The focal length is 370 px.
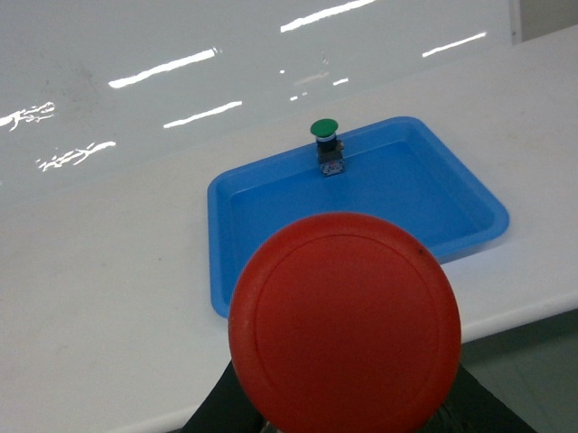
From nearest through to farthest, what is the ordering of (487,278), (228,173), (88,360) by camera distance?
(487,278), (88,360), (228,173)

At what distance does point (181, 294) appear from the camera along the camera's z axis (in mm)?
443

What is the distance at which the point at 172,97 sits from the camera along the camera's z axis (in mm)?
669

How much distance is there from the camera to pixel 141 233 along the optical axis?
54.8 centimetres

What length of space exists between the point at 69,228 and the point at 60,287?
13.4 centimetres

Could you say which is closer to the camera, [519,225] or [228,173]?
[519,225]

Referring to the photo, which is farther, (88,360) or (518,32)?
(518,32)

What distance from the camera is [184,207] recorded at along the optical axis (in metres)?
0.566

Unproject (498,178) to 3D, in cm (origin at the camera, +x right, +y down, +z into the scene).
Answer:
(25.1, -6.0, 44.9)

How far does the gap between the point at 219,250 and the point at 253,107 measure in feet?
1.178

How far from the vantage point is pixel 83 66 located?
636 mm

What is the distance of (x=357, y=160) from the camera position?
21.08 inches

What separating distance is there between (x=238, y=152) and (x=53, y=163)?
1.206 ft

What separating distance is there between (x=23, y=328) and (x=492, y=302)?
1.832 ft

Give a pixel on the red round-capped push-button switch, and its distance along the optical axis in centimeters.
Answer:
(345, 319), 5.9 centimeters

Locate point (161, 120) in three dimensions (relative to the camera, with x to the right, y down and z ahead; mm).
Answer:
(-255, -201, 682)

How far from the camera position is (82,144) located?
68.6 centimetres

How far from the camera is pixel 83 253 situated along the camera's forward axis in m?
0.549
